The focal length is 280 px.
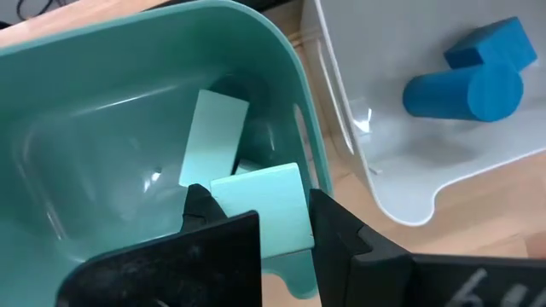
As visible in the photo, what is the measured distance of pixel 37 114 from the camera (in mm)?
175

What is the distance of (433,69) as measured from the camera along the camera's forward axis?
0.622ft

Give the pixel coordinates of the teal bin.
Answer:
(101, 111)

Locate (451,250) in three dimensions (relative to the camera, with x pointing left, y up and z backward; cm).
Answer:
(-14.5, -7.7, -22.4)

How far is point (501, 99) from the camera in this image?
0.450 feet

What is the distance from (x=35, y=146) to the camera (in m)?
0.185

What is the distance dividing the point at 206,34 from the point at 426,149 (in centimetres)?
16.8

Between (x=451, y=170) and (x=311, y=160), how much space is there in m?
0.086

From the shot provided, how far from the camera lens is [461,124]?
0.653 ft

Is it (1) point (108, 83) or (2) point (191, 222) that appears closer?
(2) point (191, 222)

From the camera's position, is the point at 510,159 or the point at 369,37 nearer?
the point at 510,159

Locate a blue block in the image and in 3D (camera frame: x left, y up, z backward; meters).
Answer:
(494, 47), at (-0.129, 0.064, -0.160)

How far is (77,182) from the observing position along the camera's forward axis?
193 millimetres

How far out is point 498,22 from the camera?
0.170m

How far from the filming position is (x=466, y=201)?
0.216m

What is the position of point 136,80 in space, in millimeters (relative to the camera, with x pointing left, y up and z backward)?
(85, 47, -170)

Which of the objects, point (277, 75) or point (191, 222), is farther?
point (277, 75)

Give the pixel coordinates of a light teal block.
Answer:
(265, 209)

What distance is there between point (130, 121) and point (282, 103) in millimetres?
105

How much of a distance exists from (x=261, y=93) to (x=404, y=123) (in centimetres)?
10.4
